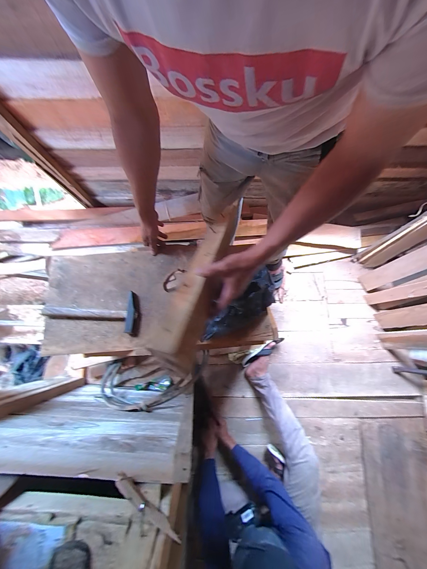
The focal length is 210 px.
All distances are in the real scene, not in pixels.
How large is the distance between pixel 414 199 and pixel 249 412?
152.3 cm

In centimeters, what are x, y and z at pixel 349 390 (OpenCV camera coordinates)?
(74.2, 58.1, 115.2)

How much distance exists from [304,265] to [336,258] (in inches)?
8.03

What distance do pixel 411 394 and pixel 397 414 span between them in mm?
137

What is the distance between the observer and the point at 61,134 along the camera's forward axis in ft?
2.557

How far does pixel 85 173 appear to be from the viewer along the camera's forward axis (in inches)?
39.10

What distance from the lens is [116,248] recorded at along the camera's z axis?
1.157 m

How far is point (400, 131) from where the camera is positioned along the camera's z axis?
0.752ft

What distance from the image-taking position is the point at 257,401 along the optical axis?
3.722 ft

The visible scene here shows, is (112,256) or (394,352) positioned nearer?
(112,256)

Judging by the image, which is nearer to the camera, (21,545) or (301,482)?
(21,545)

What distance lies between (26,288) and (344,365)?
270.1 cm

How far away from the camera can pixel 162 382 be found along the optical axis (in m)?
1.162

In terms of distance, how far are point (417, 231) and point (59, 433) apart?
163.7cm

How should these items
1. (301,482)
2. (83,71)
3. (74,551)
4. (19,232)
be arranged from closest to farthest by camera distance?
(74,551) < (83,71) < (301,482) < (19,232)

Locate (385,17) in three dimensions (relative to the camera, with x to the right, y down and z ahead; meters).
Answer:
(0.109, -0.170, 0.134)

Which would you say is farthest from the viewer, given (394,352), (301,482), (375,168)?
(394,352)

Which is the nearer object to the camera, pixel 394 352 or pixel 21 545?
pixel 21 545

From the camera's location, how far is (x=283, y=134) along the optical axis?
0.324m

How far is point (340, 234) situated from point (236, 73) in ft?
4.455

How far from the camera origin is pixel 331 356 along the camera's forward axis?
118.4 centimetres

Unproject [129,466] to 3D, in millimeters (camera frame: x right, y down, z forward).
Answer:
(-185, 399, 463)

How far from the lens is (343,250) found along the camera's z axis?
1315mm
